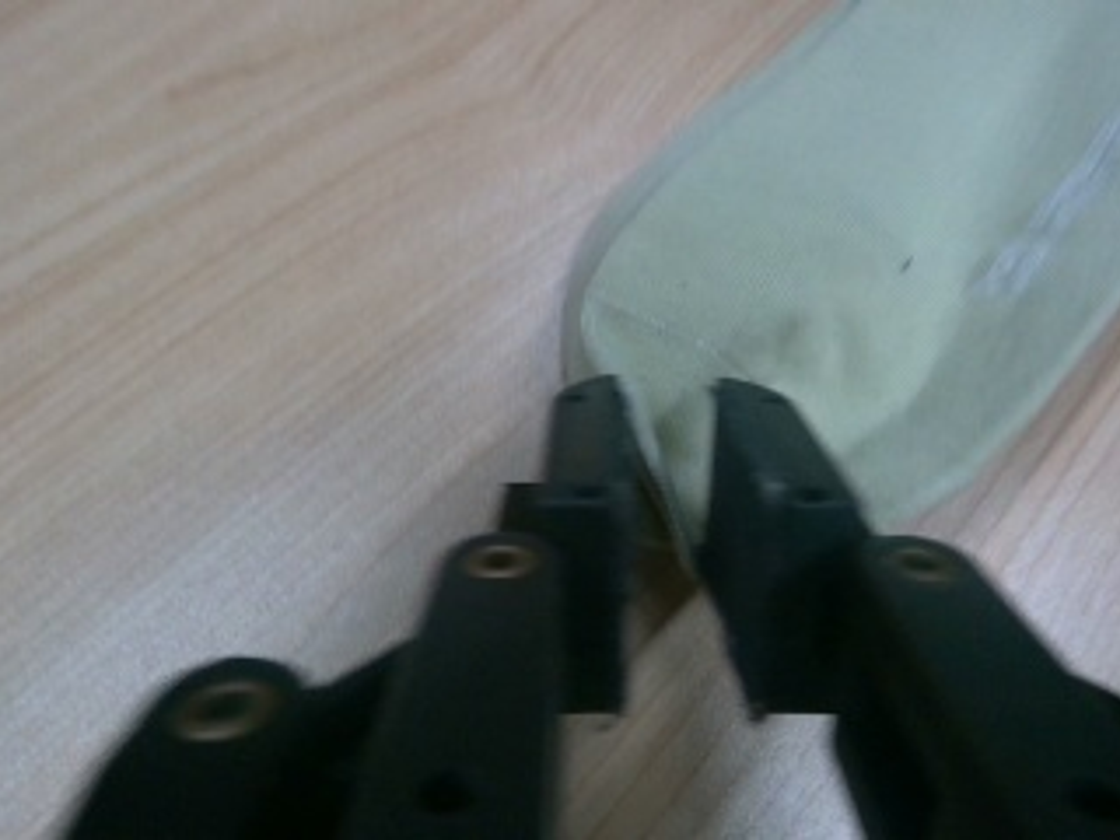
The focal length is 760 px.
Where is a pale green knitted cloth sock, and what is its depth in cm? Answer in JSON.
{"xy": [876, 250], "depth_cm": 12.3}
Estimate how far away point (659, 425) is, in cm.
10.4
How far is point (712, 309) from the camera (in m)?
0.12
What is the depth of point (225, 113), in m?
0.15
